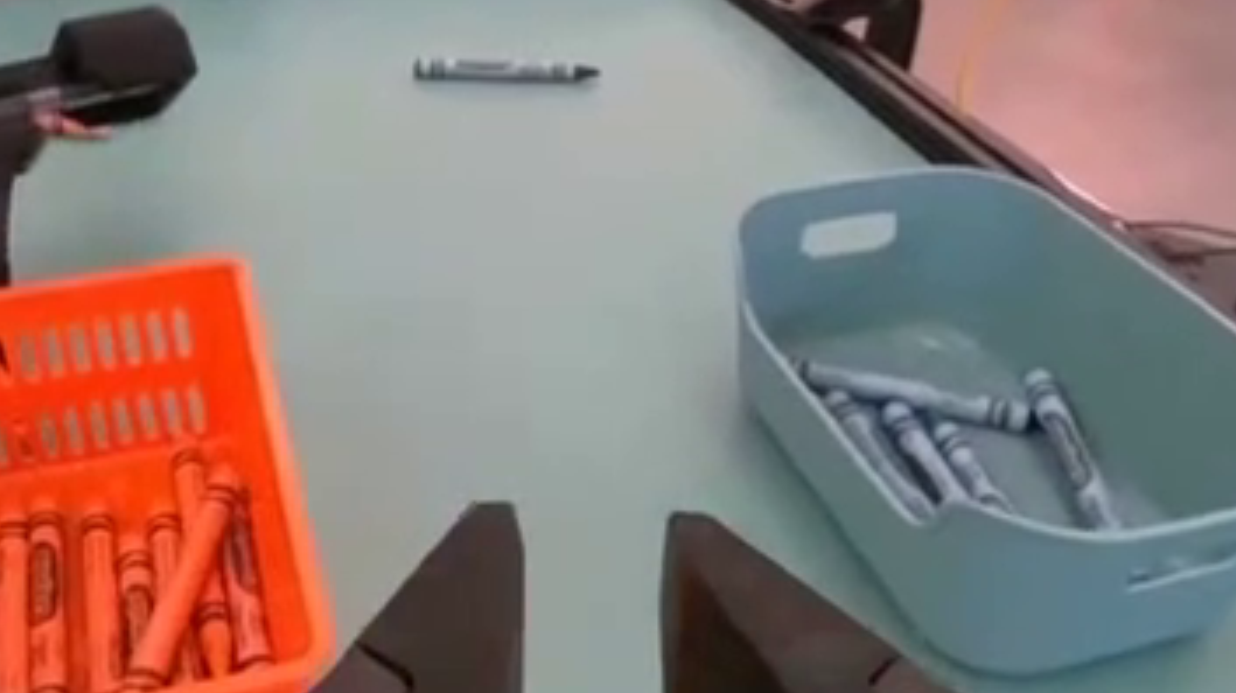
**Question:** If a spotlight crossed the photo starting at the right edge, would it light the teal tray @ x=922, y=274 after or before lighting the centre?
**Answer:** Before

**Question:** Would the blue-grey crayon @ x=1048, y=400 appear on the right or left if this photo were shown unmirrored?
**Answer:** Right

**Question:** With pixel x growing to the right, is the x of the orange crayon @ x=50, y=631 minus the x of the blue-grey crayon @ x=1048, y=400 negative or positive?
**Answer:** Negative

